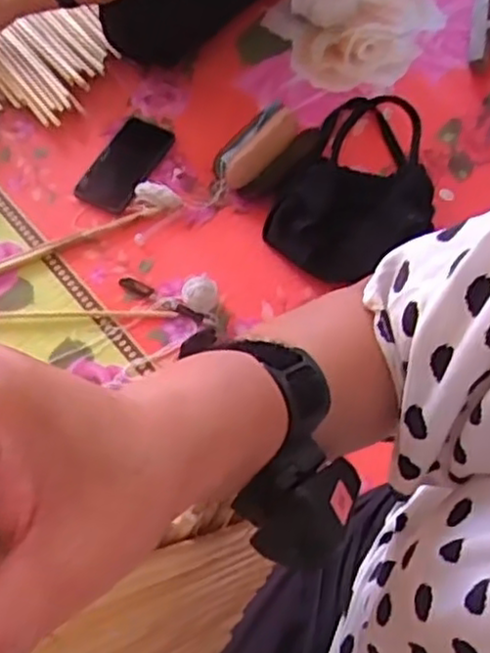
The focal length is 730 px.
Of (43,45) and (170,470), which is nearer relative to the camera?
(170,470)

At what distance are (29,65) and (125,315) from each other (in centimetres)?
42.3

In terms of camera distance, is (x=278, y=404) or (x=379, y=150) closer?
(x=278, y=404)

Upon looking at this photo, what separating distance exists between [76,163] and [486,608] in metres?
0.91

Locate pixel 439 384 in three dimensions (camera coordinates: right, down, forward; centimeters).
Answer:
(8.6, 2.6, 32.3)

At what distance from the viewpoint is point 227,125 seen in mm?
1111

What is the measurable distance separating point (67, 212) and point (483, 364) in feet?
2.65

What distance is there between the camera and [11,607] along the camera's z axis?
168mm

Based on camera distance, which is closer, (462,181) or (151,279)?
(151,279)

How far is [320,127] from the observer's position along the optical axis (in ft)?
3.65

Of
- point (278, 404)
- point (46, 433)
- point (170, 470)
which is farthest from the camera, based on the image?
point (278, 404)

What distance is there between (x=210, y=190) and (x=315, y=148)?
0.19 metres

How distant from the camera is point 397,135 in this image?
1103mm

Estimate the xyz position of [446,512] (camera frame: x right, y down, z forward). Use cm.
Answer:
(10.0, 9.3, 35.9)

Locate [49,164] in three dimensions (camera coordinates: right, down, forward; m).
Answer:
(-0.276, -0.228, 1.044)

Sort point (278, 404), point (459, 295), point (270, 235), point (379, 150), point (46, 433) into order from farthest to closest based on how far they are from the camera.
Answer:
point (379, 150) > point (270, 235) > point (459, 295) > point (278, 404) > point (46, 433)

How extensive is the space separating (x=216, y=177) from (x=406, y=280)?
696 millimetres

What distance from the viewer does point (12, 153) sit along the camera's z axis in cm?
105.6

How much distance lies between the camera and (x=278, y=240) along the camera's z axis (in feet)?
3.11

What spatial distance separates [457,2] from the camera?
4.246ft

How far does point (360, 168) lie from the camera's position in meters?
1.09

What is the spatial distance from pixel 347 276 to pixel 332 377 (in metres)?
0.61

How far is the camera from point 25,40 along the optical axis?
3.631 feet
